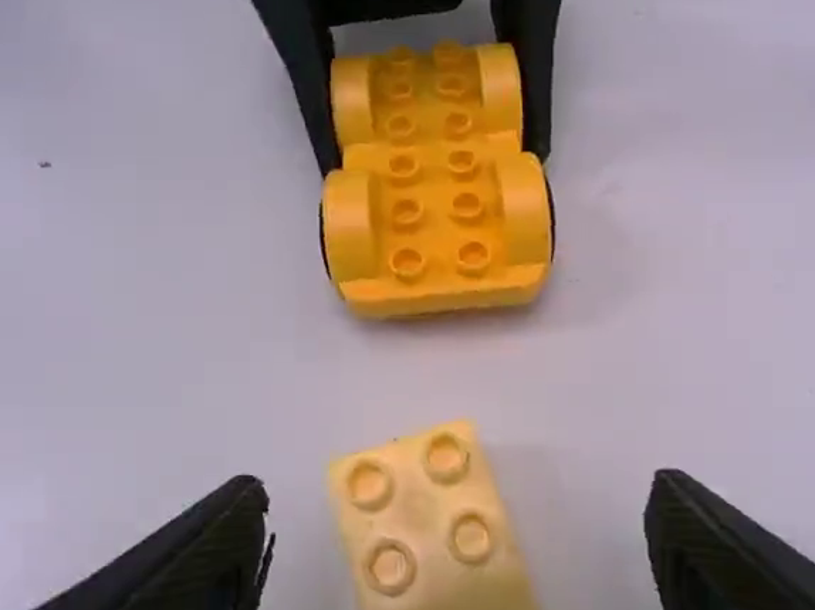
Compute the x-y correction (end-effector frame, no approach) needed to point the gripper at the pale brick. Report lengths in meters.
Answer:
0.005 meters to the left; 0.015 meters down
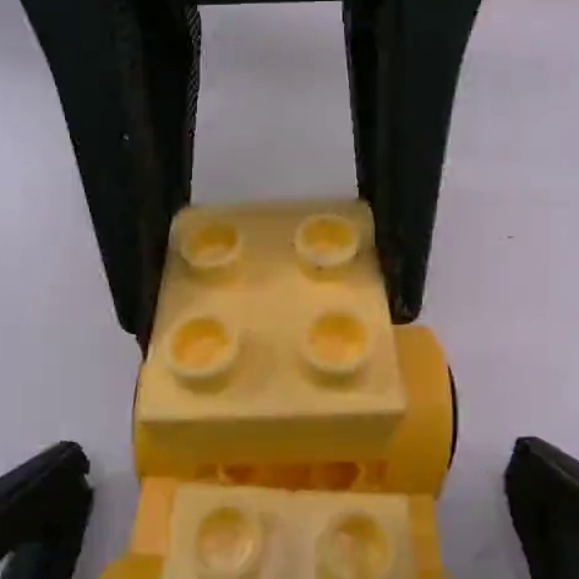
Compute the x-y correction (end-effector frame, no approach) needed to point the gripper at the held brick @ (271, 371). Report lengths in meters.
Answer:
0.004 meters to the left; 0.038 meters up
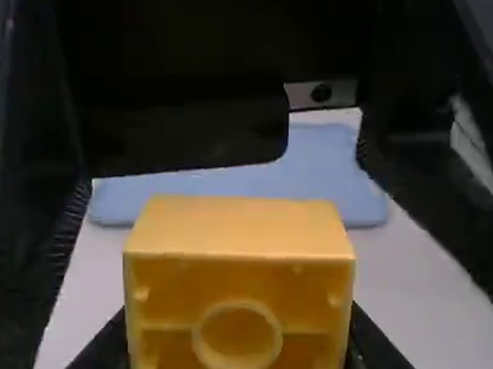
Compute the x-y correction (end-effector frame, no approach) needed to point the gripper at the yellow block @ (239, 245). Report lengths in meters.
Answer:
0.000 meters to the right; 0.026 meters up
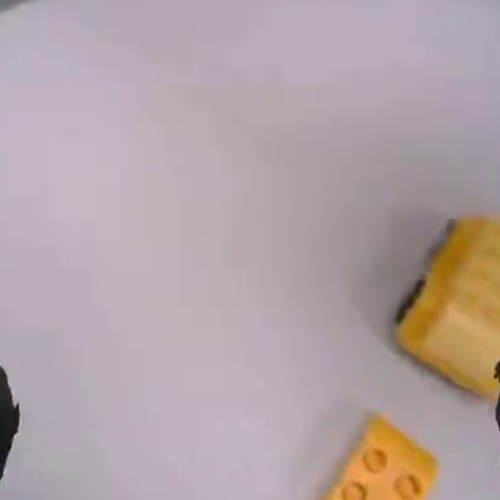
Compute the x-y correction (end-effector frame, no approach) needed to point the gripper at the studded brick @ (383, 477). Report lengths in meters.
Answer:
0.052 meters to the right; 0.113 meters down
